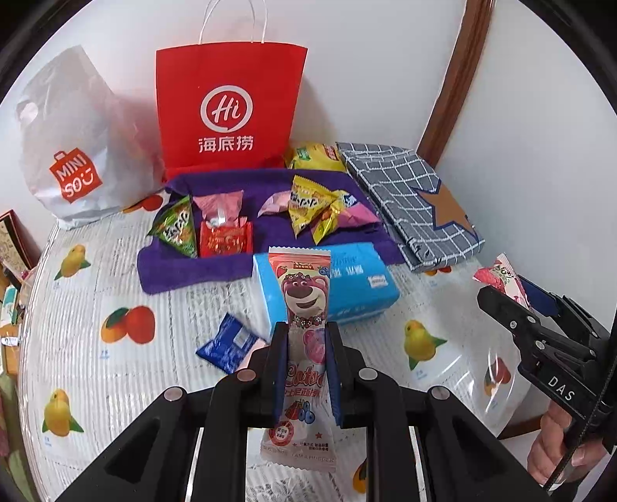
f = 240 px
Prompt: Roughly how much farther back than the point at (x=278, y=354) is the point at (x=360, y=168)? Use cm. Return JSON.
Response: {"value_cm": 35.3}

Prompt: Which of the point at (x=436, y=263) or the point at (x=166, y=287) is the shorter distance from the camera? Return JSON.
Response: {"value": "point at (x=166, y=287)"}

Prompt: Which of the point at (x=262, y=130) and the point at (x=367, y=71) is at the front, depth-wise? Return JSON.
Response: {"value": "point at (x=262, y=130)"}

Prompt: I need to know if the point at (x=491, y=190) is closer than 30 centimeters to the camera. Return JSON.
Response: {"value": false}

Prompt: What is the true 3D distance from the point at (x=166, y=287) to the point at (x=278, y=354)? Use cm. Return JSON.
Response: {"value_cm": 24.0}

